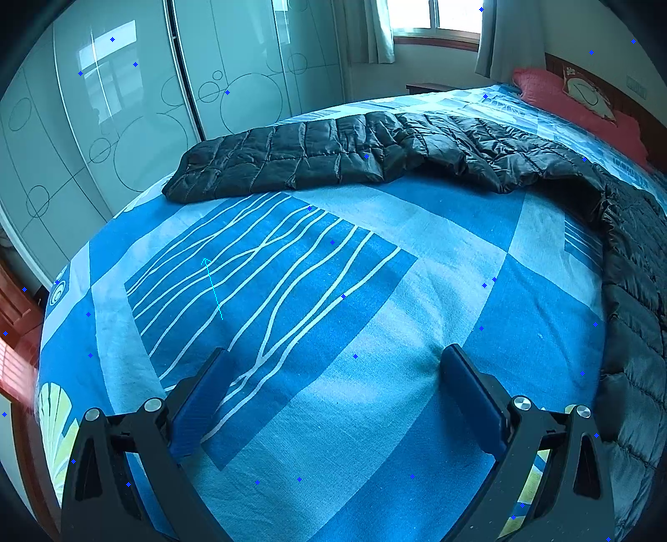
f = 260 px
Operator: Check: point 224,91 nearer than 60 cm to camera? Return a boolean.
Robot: false
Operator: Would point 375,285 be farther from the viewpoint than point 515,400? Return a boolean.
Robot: true
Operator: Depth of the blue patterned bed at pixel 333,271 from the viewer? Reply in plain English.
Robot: Close to 13 cm.
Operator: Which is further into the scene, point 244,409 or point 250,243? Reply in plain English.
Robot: The more distant is point 250,243.
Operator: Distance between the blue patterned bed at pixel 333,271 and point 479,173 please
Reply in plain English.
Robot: ~14 cm
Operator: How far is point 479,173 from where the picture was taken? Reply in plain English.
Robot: Approximately 16 cm.
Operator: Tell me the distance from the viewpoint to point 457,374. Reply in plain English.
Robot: About 9 cm from the camera.
